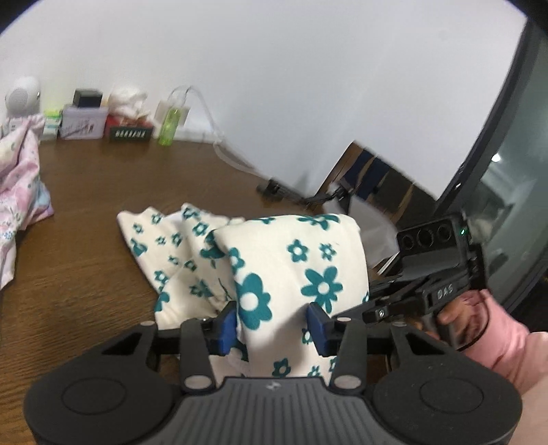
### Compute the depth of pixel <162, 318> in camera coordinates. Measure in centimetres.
Roughly 19.8 centimetres from the viewpoint.

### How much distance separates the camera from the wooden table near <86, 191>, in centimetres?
The depth is 28.7 centimetres.

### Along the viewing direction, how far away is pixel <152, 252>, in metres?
Maybe 0.248 metres.

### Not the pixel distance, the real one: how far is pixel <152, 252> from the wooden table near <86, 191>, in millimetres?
It comes to 167 millimetres.

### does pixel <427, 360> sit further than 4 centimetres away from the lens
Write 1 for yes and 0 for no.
1

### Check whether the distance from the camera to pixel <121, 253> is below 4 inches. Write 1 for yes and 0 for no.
0

